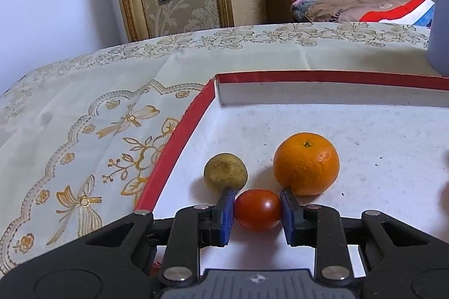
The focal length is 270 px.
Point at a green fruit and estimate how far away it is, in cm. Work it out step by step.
Position in the image: (224, 170)
Edges: (203, 172), (247, 173)
Size in the image = sqrt((247 - 203)^2 + (173 - 172)^2) = 44 px
Actual size: about 2.8 cm
Distance from the camera = focal length * actual size / size in the image = 270 * 2.8 / 44 = 17.2 cm
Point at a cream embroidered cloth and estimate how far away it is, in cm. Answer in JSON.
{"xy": [66, 151], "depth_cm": 23.5}
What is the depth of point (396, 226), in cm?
8.3
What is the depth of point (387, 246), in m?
0.068
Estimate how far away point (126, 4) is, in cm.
66.8
